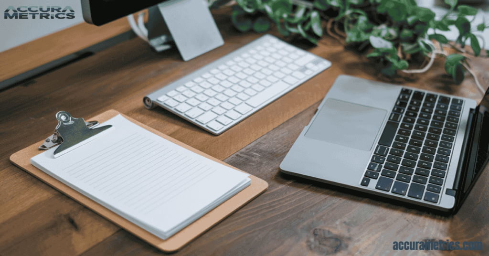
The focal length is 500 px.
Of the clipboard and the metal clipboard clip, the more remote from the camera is the metal clipboard clip.
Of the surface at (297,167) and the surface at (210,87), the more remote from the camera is the surface at (210,87).
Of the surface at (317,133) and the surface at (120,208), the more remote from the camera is the surface at (317,133).
